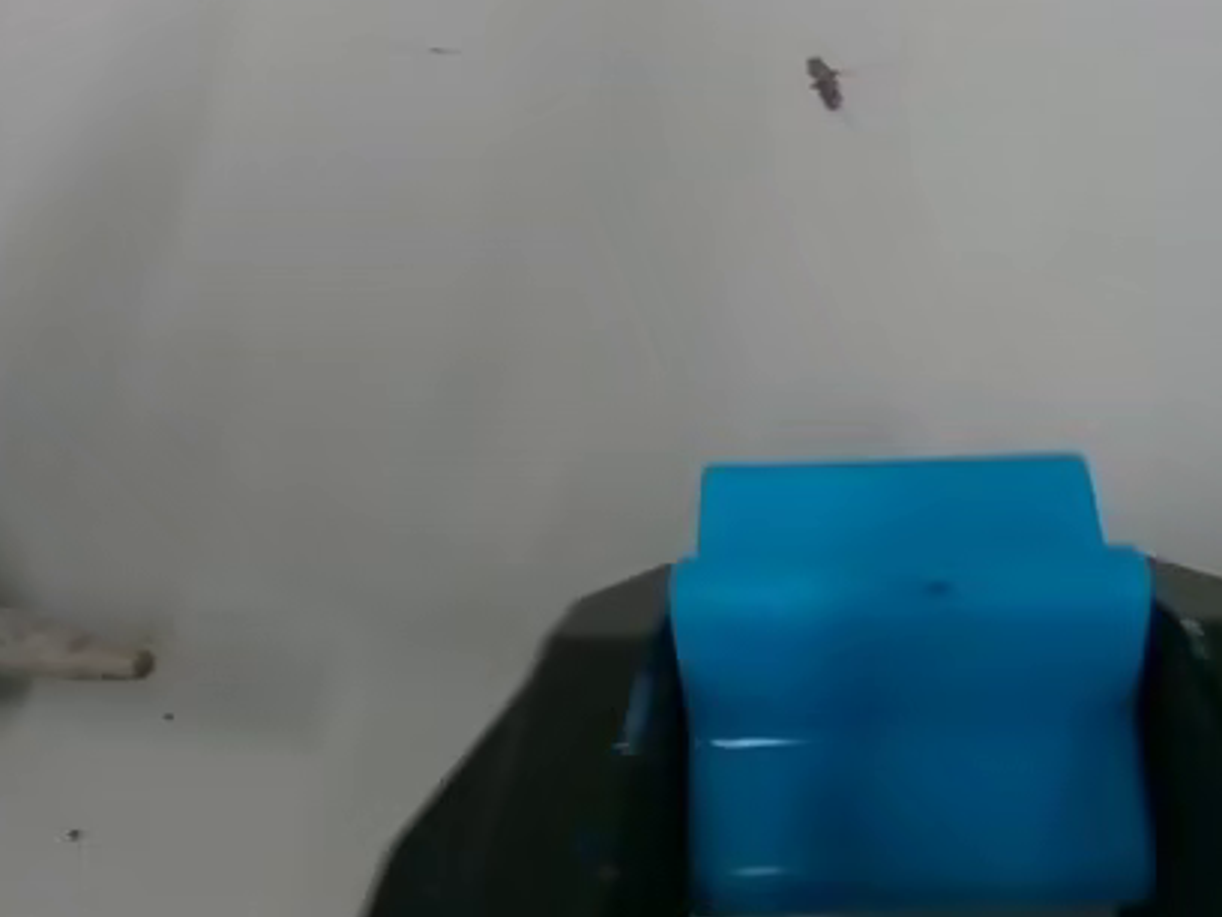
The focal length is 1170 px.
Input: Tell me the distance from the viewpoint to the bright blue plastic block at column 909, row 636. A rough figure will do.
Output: Around 0.08 m.
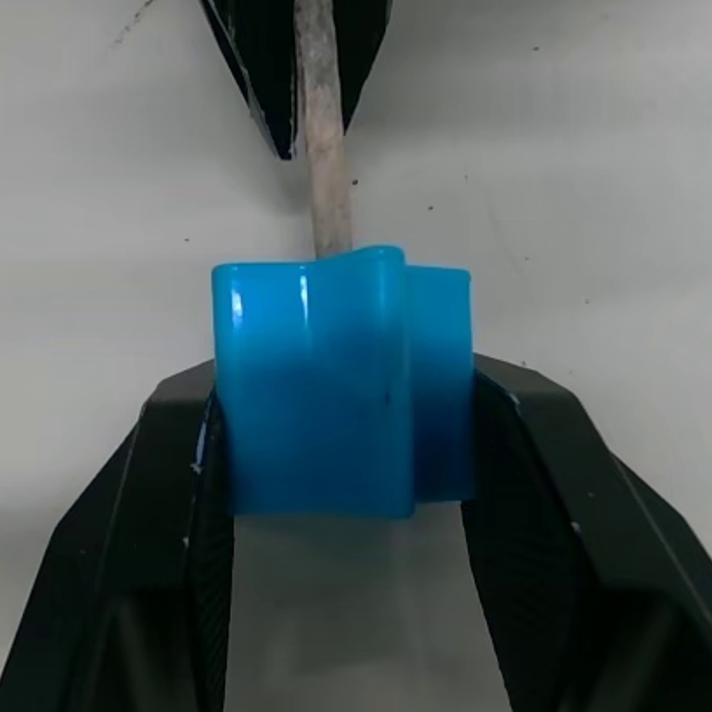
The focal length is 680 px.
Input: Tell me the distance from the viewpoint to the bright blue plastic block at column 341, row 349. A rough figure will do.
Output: Around 0.08 m.
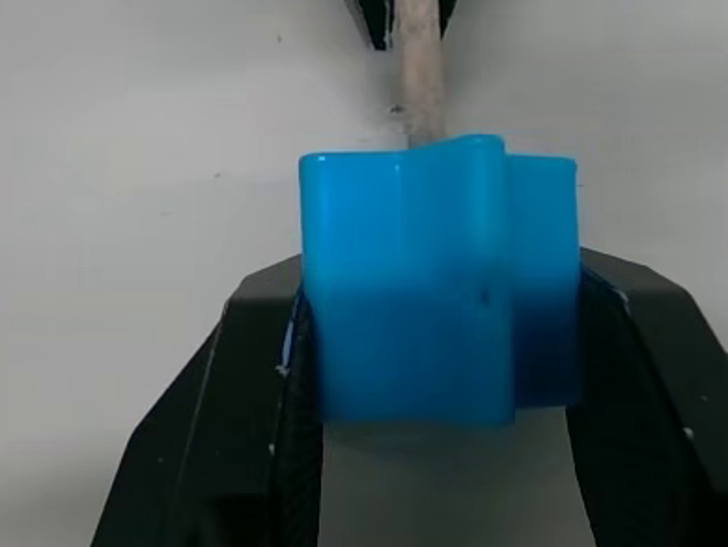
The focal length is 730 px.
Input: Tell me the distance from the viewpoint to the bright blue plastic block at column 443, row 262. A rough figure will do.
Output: Around 0.07 m.
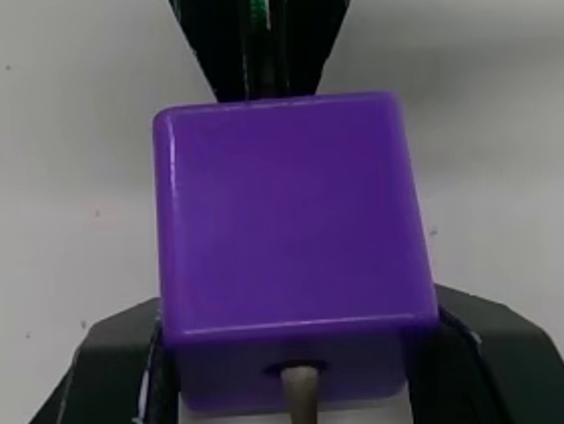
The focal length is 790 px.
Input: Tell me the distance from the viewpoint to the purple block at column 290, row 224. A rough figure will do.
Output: Around 0.08 m.
